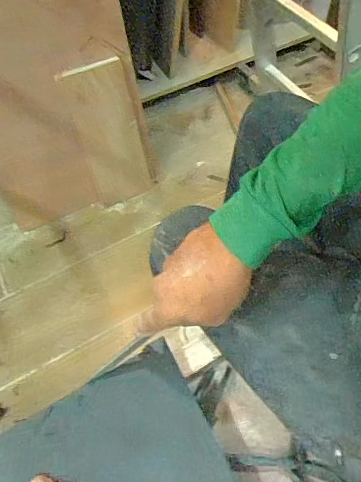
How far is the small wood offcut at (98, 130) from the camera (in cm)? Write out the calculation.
Endpoints: (86, 65), (131, 198)
Real size ≈ 36.2 cm
Apparent size = sqrt((131 - 86)^2 + (198 - 65)^2) = 140 px
Focal length ≈ 410 px
Depth = focal length * real size / apparent size = 410 * 36.2 / 140 = 106.0 cm
